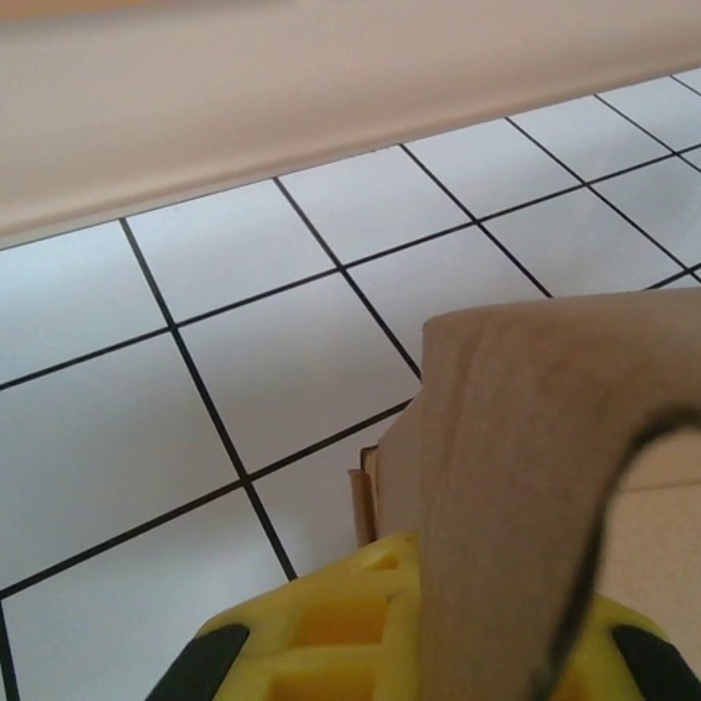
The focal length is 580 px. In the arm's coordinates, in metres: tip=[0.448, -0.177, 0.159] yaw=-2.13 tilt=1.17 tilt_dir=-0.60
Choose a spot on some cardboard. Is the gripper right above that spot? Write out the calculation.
Cardboard: pixel (544, 395)
Spot straight below the gripper: (425, 564)
Gap right in the picture ≈ 0.008 m
Gap up in the picture ≈ 0.000 m
Picture right, in the arm's axes = (cos(yaw), sin(yaw)) = (cos(-2.13), sin(-2.13)) = (-0.531, -0.848)
Picture up, in the arm's axes = (-sin(yaw), cos(yaw)) = (0.848, -0.531)
Move = gap right × picture right + gap up × picture up = 0.008 × (-0.531, -0.848) + 0.000 × (0.848, -0.531) = (-0.004, -0.007) m
Goal = tip + move = (0.448, -0.177) + (-0.004, -0.007) = (0.444, -0.184) m
Distance to move = √((-0.004)² + (-0.007)²) = 0.008 m
Lined up (within 0.02 m)? 0.008 < 0.02, so yes
